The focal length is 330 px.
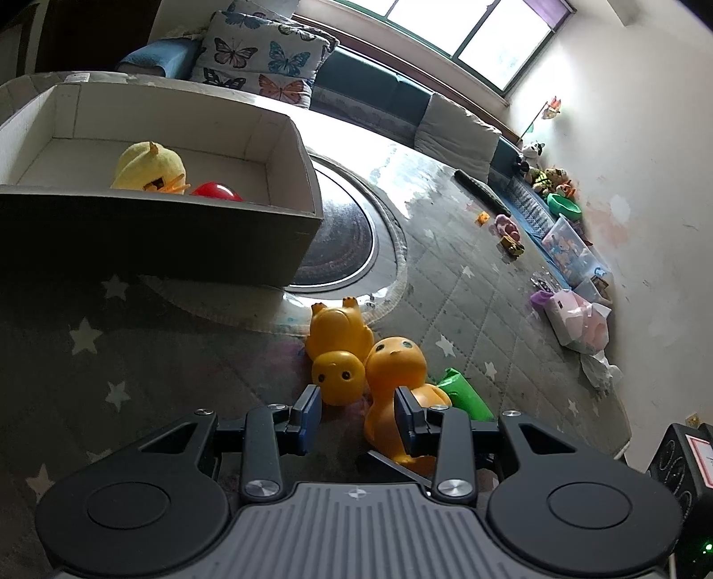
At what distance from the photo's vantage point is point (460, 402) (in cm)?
22.7

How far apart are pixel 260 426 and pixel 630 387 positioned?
217.9cm

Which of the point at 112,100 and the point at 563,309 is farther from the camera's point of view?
the point at 563,309

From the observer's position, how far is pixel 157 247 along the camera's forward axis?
0.178m

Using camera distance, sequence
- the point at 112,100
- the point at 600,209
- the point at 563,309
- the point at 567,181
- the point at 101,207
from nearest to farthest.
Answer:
the point at 101,207 → the point at 112,100 → the point at 563,309 → the point at 600,209 → the point at 567,181

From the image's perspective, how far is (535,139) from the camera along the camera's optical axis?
214.2 centimetres

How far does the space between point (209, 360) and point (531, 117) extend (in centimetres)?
302.8

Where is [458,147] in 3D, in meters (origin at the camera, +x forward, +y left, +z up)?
(1.849, -0.628, 1.050)

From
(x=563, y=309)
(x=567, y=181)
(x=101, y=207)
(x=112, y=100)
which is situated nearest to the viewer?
(x=101, y=207)

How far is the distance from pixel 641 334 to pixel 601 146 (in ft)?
4.313

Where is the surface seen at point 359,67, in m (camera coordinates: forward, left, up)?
(1.483, -0.001, 1.380)

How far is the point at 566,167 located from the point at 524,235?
6.326 ft

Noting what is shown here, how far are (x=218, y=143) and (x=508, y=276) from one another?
1.452ft

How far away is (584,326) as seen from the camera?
41.2 cm

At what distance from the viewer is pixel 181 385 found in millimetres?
170

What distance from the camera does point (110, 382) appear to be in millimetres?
146

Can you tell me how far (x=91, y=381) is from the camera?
0.139m

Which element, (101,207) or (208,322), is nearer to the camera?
(101,207)

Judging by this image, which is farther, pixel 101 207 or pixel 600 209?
pixel 600 209

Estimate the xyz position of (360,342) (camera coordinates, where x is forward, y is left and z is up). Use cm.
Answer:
(21.1, -0.1, -1.9)

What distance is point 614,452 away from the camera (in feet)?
1.167

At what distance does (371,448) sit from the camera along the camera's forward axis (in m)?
0.206

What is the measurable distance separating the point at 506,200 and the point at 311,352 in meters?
2.297
